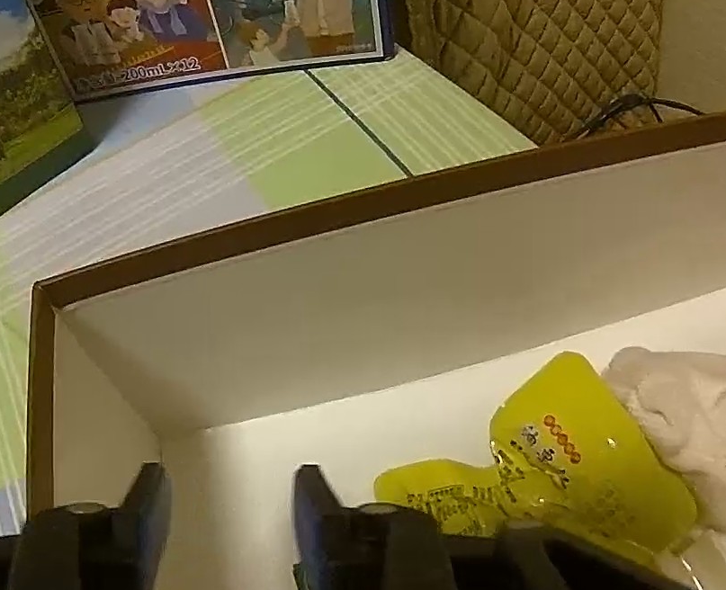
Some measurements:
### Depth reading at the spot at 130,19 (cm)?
37.4 centimeters

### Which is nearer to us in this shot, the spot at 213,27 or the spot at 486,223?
the spot at 486,223

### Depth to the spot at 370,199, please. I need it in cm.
19.8 centimeters

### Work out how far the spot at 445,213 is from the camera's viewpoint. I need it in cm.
20.6 centimeters

